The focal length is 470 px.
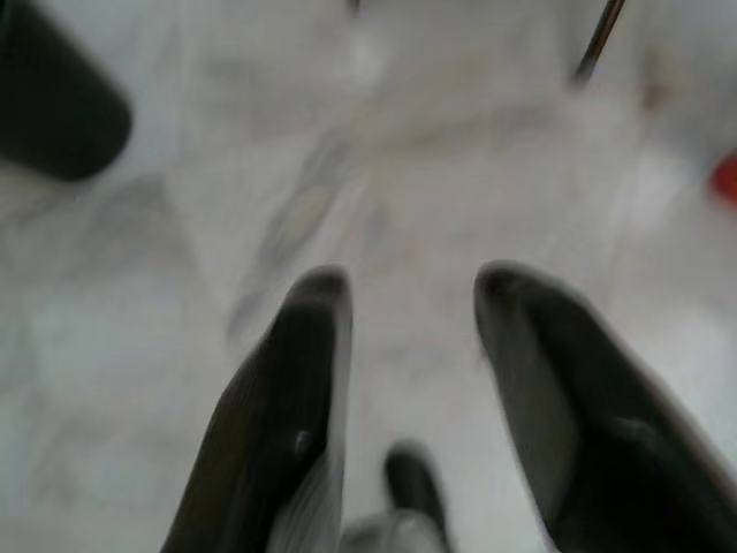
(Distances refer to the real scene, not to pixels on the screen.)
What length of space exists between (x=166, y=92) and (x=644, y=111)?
88.0cm

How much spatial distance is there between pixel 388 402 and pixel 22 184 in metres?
0.830

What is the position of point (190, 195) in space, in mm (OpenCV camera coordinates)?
(-325, -147, 853)

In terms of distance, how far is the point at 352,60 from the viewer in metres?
0.866

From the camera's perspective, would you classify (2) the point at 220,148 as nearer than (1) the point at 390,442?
No

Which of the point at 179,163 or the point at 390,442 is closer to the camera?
the point at 390,442

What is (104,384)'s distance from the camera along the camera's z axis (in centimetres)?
82.1

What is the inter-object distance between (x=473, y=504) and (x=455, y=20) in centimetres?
82.1

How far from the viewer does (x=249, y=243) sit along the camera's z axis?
81.0cm

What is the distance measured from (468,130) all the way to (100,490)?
884 mm

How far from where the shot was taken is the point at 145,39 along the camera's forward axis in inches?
36.58

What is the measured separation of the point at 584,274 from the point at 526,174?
0.653ft

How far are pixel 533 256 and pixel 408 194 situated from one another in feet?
0.751

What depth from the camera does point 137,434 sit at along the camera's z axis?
79.6 cm

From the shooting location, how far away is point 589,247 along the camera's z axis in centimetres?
73.1

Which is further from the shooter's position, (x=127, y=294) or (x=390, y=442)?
(x=127, y=294)

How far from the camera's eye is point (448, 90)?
840 mm

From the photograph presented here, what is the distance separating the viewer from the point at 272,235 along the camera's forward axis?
80.4 centimetres

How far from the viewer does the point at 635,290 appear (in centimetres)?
69.2

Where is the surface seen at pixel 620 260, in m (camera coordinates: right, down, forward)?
(0.388, -0.023, 0.716)

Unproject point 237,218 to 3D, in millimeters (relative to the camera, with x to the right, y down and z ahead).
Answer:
(-231, -101, 826)
